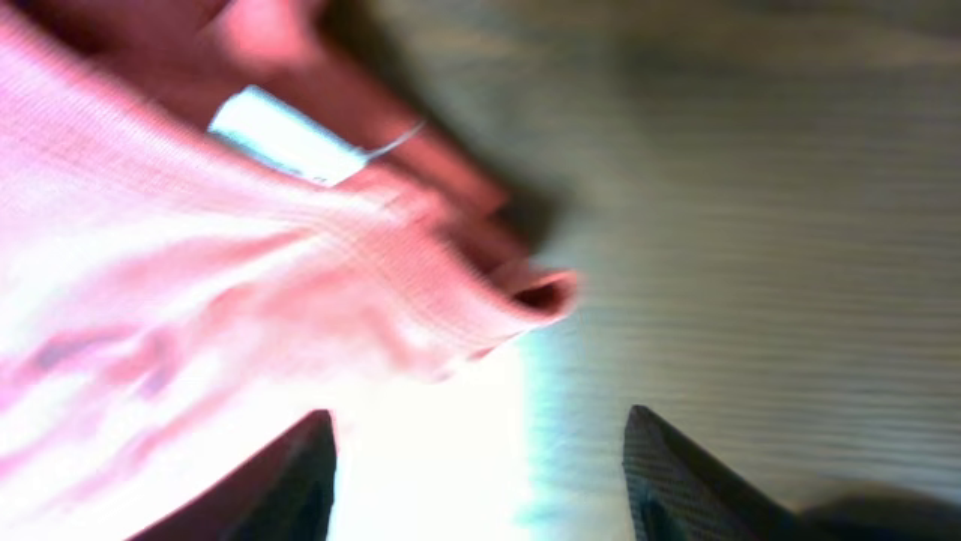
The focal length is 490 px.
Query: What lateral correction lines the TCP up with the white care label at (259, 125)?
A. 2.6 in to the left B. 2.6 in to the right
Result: A
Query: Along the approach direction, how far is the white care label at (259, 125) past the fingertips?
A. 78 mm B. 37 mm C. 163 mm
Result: A
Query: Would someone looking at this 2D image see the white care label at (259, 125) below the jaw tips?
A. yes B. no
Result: B
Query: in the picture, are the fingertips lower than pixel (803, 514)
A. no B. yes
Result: A
